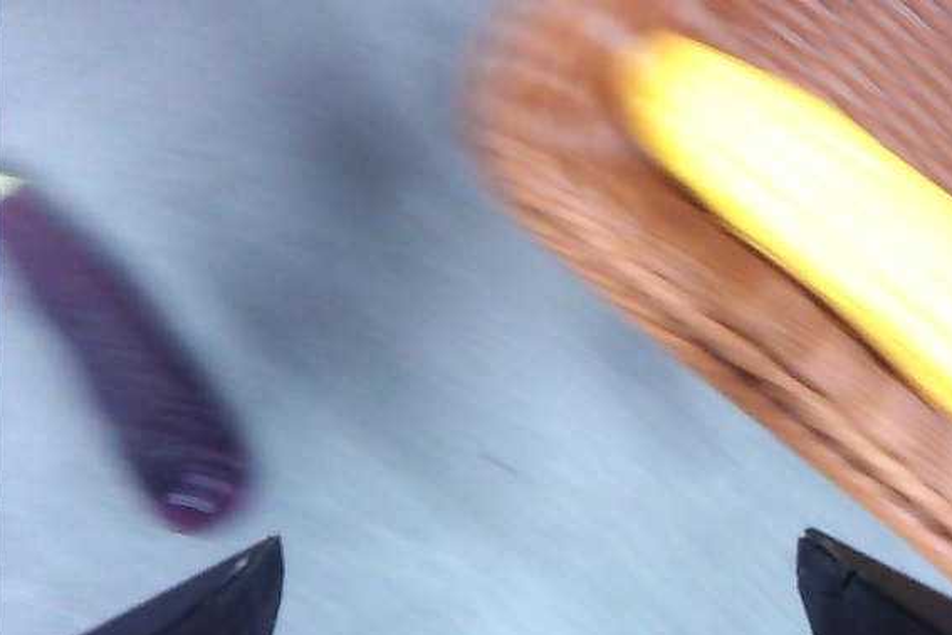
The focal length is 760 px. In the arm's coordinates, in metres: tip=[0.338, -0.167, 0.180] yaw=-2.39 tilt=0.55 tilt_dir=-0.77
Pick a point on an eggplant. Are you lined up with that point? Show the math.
Eggplant: pixel (136, 387)
Going straight down, the gripper lands at: (558, 554)
Gap right in the picture ≈ -0.146 m
Gap up in the picture ≈ 0.059 m
Picture right, in the arm's axes = (cos(yaw), sin(yaw)) = (cos(-2.39), sin(-2.39)) = (-0.731, -0.683)
Picture up, in the arm's axes = (-sin(yaw), cos(yaw)) = (0.683, -0.731)
Move = gap right * picture right + gap up * picture up = -0.146 * (-0.731, -0.683) + 0.059 * (0.683, -0.731) = (0.147, 0.057) m
New position = tip + move = (0.338, -0.167) + (0.147, 0.057) = (0.485, -0.110) m
Distance to move = sqrt(0.147^2 + 0.057^2) = 0.158 m
Lined up (within 0.02 m)? 0.158 >= 0.02, so no
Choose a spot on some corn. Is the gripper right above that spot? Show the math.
Corn: pixel (850, 236)
Going straight down, the gripper lands at: (558, 554)
Gap right in the picture ≈ 0.083 m
Gap up in the picture ≈ 0.086 m
Picture right, in the arm's axes = (cos(yaw), sin(yaw)) = (cos(-2.39), sin(-2.39)) = (-0.731, -0.683)
Picture up, in the arm's axes = (-sin(yaw), cos(yaw)) = (0.683, -0.731)
Move = gap right * picture right + gap up * picture up = 0.083 * (-0.731, -0.683) + 0.086 * (0.683, -0.731) = (-0.002, -0.120) m
New position = tip + move = (0.338, -0.167) + (-0.002, -0.120) = (0.336, -0.287) m
Distance to move = sqrt((-0.002)^2 + (-0.120)^2) = 0.120 m
Lined up (within 0.02 m)? 0.120 >= 0.02, so no
